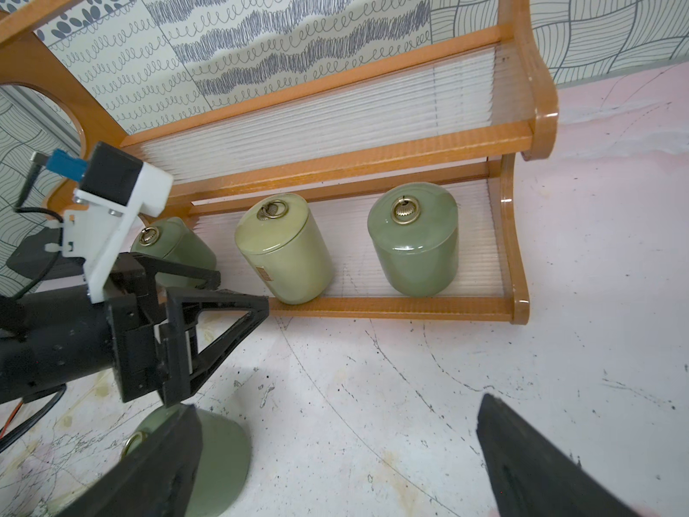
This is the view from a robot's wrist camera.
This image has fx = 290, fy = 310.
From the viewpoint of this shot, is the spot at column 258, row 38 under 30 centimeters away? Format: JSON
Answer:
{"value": false}
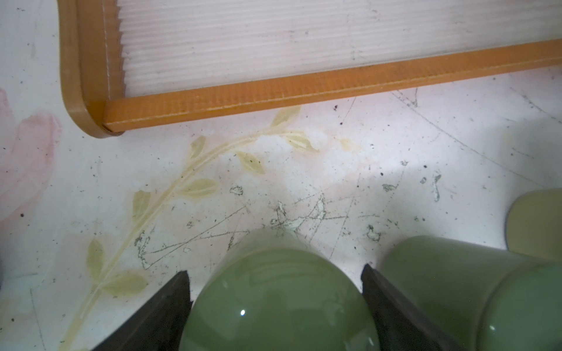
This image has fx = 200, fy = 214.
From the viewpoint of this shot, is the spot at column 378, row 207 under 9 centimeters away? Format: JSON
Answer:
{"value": false}
